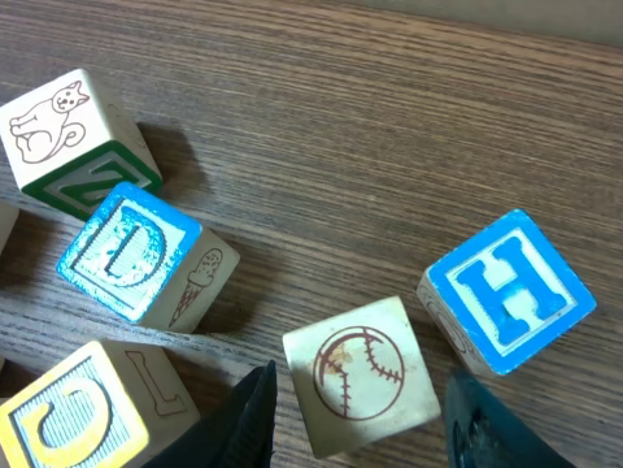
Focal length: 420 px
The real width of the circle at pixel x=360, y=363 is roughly 0.8 inches.
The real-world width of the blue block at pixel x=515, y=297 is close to 1.2 inches.
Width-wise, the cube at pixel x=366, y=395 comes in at 1.2 inches.
